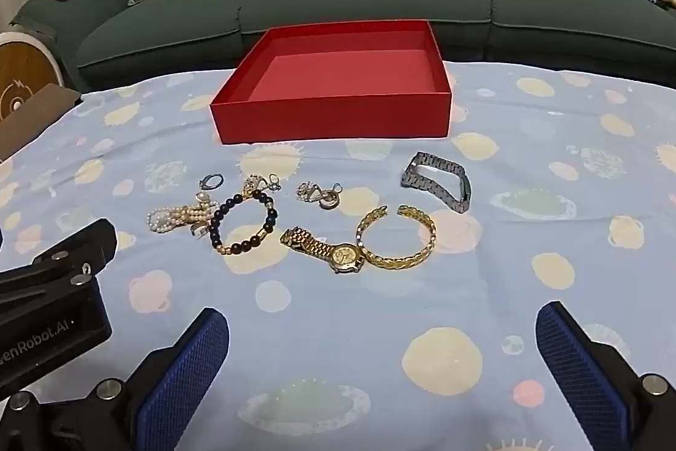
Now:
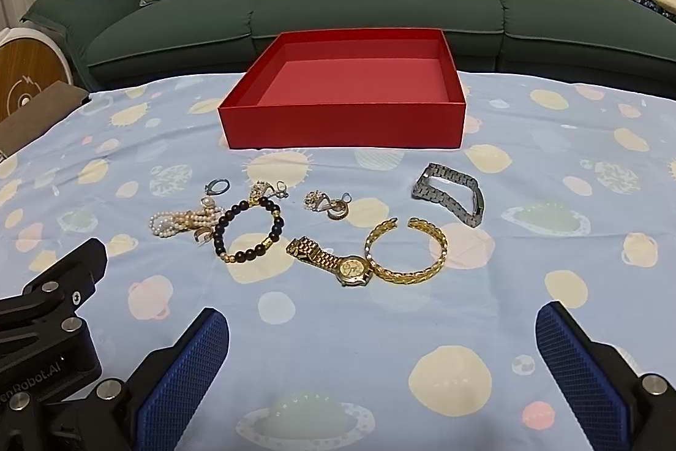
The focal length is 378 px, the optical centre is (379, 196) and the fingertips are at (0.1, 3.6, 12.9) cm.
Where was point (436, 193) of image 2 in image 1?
[424, 181]
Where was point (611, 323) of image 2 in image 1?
[599, 306]
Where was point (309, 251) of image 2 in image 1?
[302, 240]
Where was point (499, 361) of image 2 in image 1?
[489, 342]
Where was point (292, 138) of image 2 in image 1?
[283, 131]
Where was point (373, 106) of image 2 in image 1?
[362, 99]
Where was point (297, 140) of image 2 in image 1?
[288, 134]
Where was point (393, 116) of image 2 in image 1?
[381, 107]
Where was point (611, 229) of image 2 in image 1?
[597, 212]
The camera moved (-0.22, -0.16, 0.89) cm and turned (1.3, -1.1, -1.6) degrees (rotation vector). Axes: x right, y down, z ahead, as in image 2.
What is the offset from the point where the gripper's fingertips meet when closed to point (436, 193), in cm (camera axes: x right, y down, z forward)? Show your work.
Same point in image 1: (424, 181)
Lens distortion: small
With the camera's turn undone = (424, 181) rotated by (-1.3, 1.1, 1.6) degrees = (432, 191)
Disparity in x = 432 - 436 = -4 px, too small to triangulate
Depth ≈ 30.9 cm
Right of the camera = (x - centre x) · depth / focal length = (436 - 379) · 30.9 / 378 = 4.7 cm
Down from the camera = (y - centre y) · depth / focal length = (193 - 196) · 30.9 / 378 = -0.2 cm
Offset = (right, down, depth) - fingertips = (4.7, -0.2, 30.9) - (0.1, 3.6, 12.9) = (4.6, -3.8, 18.0) cm
Between the fingers? no
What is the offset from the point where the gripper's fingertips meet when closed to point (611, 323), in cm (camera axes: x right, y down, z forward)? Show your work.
Same point in image 1: (599, 306)
Lens distortion: too large to triangulate
Depth ≈ 20.9 cm
Right of the camera ≈ 15.7 cm
Down from the camera ≈ 8.6 cm
Offset = (right, down, depth) - fingertips = (15.7, 8.6, 20.9) - (0.1, 3.6, 12.9) = (15.6, 5.0, 8.0) cm
Between the fingers? no
